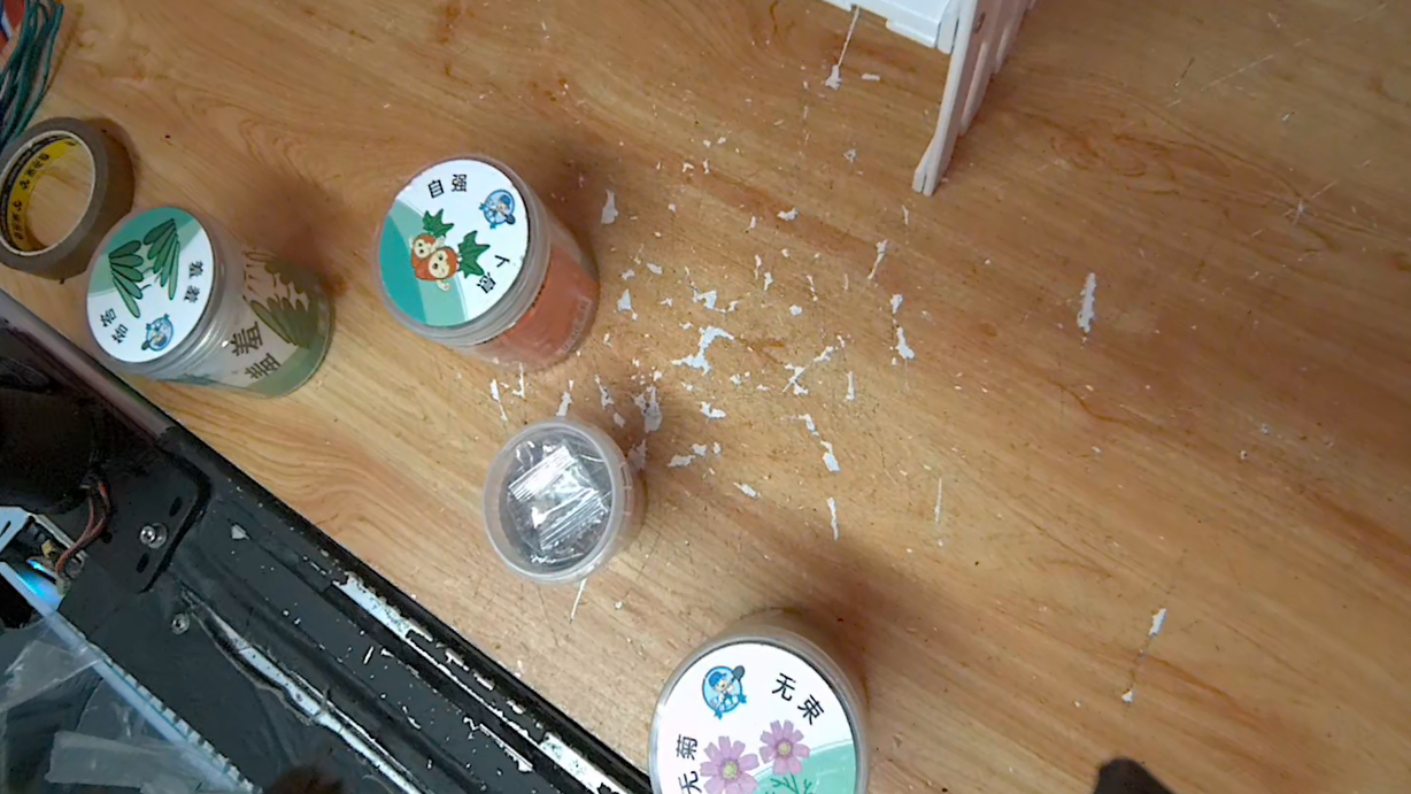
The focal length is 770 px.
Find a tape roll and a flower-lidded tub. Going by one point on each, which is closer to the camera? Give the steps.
Tape roll: pixel (62, 138), depth ≈ 51.3 cm
Flower-lidded tub: pixel (760, 746), depth ≈ 28.9 cm
Comparison: 28.9 < 51.3
Answer: flower-lidded tub
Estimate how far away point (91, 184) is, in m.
0.514
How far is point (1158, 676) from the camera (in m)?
0.344
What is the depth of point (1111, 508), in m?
0.361
